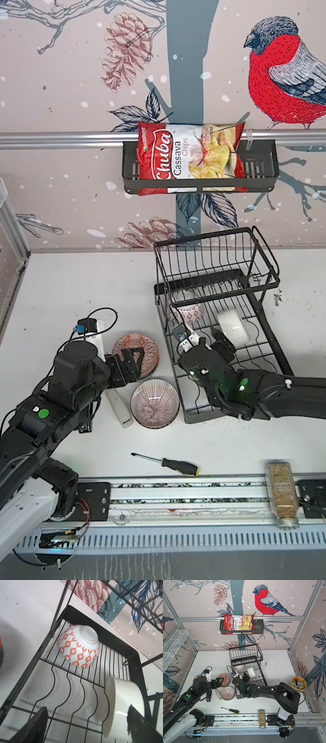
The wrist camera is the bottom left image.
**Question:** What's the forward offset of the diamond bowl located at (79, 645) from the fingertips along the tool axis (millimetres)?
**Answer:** around 151mm

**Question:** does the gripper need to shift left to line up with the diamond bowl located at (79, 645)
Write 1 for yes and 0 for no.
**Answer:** 1

